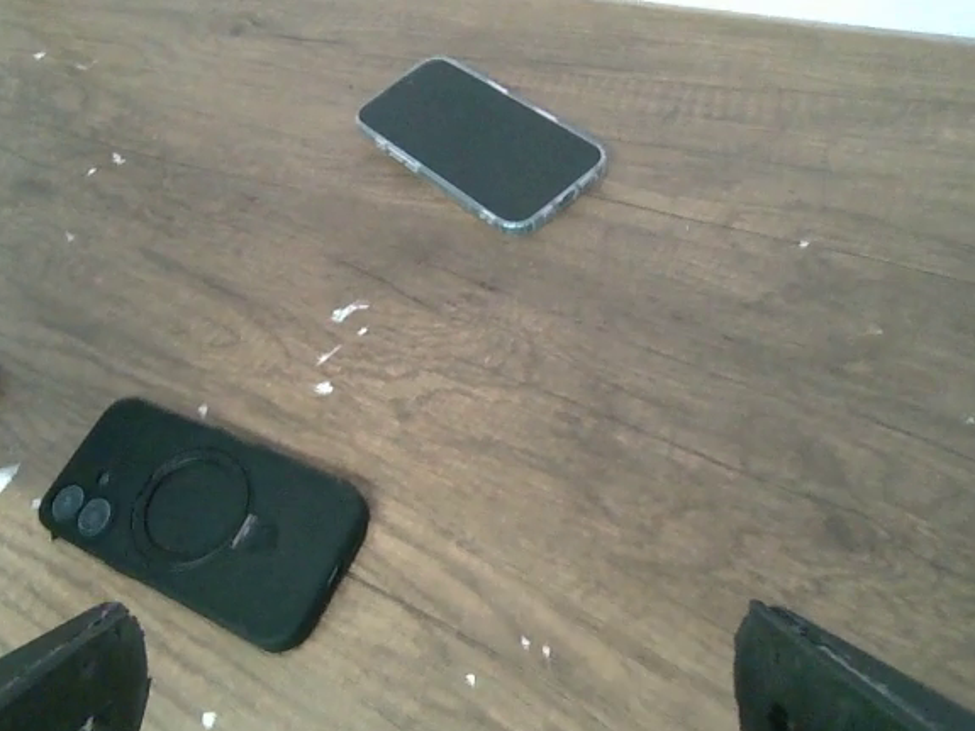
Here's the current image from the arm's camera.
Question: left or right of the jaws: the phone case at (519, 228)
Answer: Right.

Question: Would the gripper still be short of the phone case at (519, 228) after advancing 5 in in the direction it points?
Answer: Yes.

